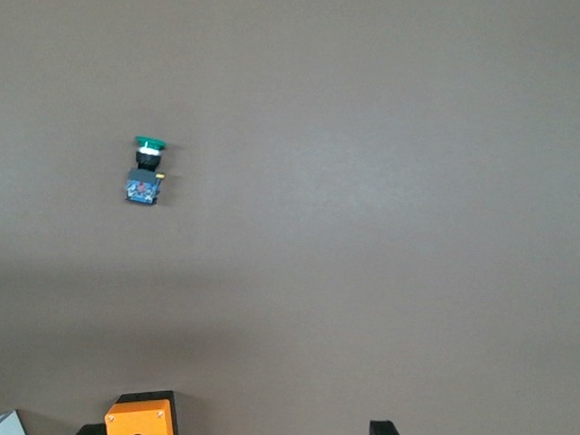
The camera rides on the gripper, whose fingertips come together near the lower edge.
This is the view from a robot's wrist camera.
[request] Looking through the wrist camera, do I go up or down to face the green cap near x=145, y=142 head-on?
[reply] Up.
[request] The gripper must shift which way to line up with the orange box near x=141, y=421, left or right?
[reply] Left.
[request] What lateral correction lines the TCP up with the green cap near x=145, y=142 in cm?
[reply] Left by 13.1 cm.
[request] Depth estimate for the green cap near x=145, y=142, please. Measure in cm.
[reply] Approx. 53.2 cm.
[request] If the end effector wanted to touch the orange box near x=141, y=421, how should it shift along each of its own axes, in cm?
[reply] Left by 13.9 cm, down by 16.7 cm and forward by 35.7 cm.
